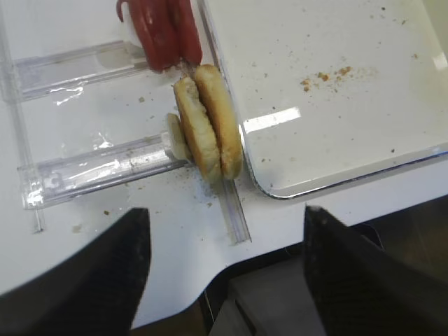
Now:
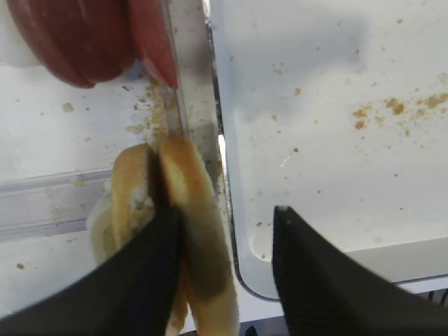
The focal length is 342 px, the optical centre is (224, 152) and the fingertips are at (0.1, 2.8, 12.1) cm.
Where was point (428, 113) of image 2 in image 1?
[343, 78]
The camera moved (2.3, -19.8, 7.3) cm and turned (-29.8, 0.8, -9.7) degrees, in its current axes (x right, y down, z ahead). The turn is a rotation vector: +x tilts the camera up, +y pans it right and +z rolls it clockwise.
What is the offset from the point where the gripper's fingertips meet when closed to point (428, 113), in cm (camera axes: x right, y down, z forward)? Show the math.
In image 1: (343, 78)
Lens distortion: small
Corrected for the turn = (343, 78) rotated by (29.8, -0.8, 9.7) degrees = (403, -122)
Parallax in y = -122 - 113 = -235 px
Pixels from centre = -122 - 152 = -274 px
Depth = (focal length · move down - pixels from centre · move ahead) / parallax = (342 · (-19.8) - (-274) · 7.3) / (-235) = (-6771.6 - (-2000.2)) / (-235) = -4771.4 / (-235) = 20.3 cm
Right of the camera = (x - centre x) · depth / focal length = (428 - 224) · 20.3 / 342 = 12.1 cm
Down from the camera = (y - centre y) · depth / focal length = (113 - 152) · 20.3 / 342 = -2.3 cm
From the fingertips = (right, down, depth) - fingertips = (12.1, -2.3, 20.3) - (0.1, 2.8, 12.1) = (12.0, -5.1, 8.2) cm
Between the fingers? no
